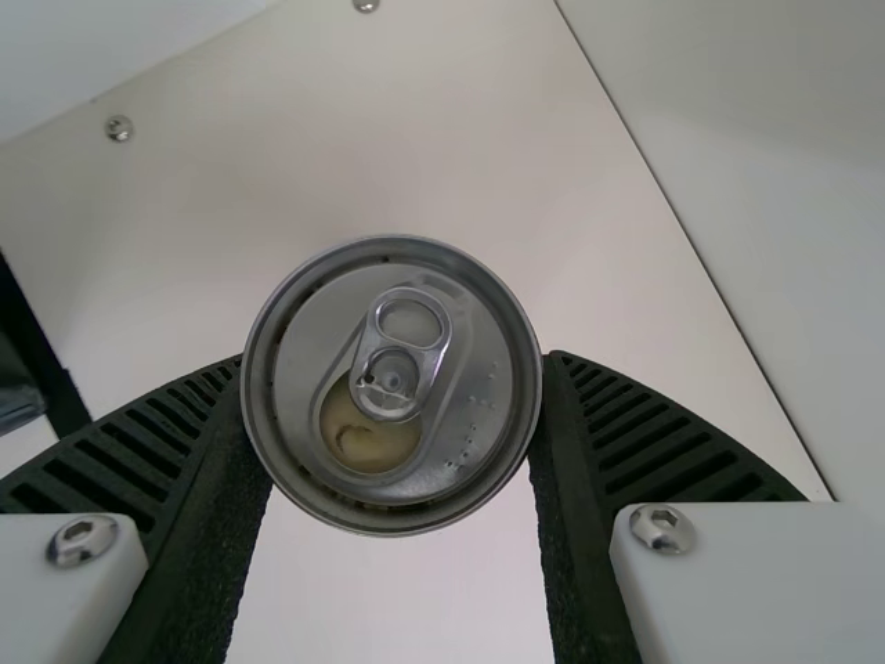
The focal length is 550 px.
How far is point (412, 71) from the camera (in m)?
0.264
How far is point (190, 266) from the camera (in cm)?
26.1
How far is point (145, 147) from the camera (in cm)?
26.4
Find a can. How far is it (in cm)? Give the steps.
Location: (392, 370)
Edge pixels: (240, 380), (539, 391)
Size in pixels = √((539 − 240)² + (391 − 380)²) = 299 px
Physical size ≈ 5.3 cm
Distance from the camera = focal length × physical size ÷ size in pixels = 550 × 5.3 ÷ 299 = 9.7 cm
